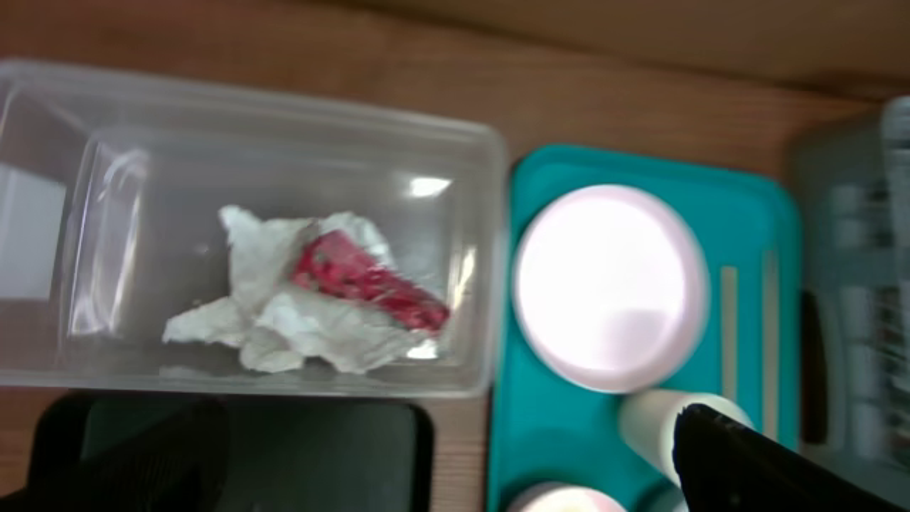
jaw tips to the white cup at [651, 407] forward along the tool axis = 21.5 cm
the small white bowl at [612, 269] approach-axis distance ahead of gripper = 31.6 cm
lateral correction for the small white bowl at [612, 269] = Right
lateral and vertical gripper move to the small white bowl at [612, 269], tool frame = Right by 14.7 cm, down by 13.0 cm
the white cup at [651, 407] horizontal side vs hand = Right
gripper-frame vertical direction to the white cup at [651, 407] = Down
